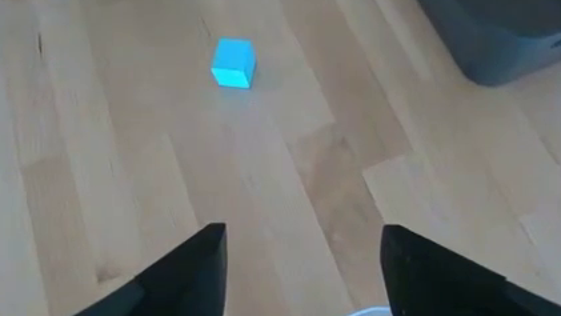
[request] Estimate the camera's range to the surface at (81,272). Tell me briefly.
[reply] Approximately 348 mm.
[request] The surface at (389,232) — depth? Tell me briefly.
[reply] About 102 mm from the camera.
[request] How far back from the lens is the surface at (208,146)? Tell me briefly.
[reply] 379 mm or so.
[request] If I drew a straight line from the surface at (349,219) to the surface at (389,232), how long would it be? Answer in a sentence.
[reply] I get 248 mm.
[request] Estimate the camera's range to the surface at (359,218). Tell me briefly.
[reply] Somewhere near 347 mm.
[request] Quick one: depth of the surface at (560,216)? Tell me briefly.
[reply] 335 mm, roughly.
